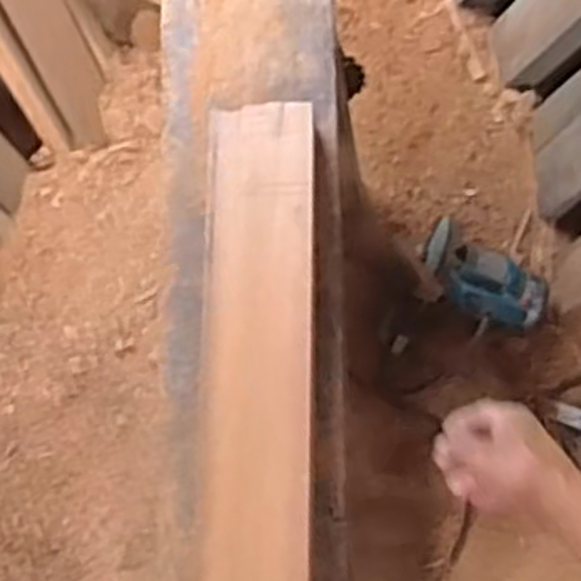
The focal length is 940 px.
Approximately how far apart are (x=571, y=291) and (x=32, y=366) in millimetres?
832

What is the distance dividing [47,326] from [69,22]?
1.613 feet

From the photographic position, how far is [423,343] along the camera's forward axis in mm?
1537

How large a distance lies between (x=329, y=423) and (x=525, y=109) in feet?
2.950

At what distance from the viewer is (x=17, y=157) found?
1.398m

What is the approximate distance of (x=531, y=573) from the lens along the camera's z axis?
54.50 inches

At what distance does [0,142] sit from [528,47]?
83.6 centimetres

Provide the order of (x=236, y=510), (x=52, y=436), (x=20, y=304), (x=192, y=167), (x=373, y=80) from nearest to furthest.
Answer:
(x=236, y=510) → (x=192, y=167) → (x=52, y=436) → (x=20, y=304) → (x=373, y=80)

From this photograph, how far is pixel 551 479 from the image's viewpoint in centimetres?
64.8

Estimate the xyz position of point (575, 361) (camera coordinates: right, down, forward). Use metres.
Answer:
(0.453, 0.113, 1.464)

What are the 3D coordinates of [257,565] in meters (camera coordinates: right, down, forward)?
(-0.028, 0.239, 0.803)

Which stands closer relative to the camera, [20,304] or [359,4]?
[20,304]

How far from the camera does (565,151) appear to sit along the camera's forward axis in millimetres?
1479

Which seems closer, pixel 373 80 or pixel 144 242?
pixel 144 242

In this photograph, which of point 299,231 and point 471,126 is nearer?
point 299,231

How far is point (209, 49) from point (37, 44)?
48.4 centimetres

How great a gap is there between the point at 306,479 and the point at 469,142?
93.4 cm

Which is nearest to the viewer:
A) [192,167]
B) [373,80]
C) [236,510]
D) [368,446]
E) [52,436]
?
[236,510]

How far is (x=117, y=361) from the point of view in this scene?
49.40 inches

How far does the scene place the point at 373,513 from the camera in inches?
55.57

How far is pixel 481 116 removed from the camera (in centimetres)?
161.6

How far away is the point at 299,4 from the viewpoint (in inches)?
40.84

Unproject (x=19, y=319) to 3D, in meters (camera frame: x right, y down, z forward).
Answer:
(-0.358, 0.040, 1.268)
